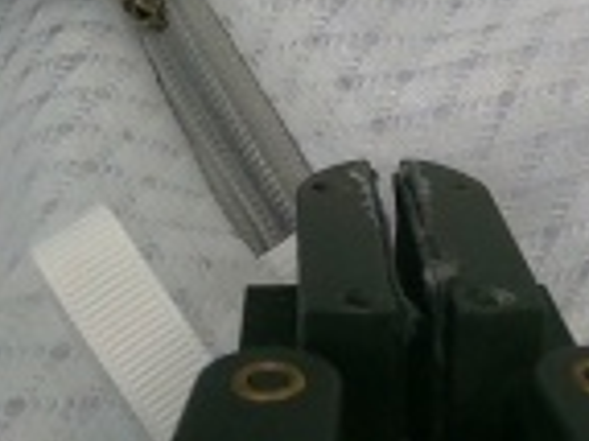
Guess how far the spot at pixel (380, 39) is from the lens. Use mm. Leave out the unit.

114

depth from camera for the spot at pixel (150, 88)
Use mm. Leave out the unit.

124

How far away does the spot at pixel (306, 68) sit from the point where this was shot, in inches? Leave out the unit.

4.4

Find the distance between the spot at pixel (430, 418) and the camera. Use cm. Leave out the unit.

7.4

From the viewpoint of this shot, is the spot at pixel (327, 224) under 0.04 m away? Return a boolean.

False

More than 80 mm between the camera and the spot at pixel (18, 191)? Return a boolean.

True

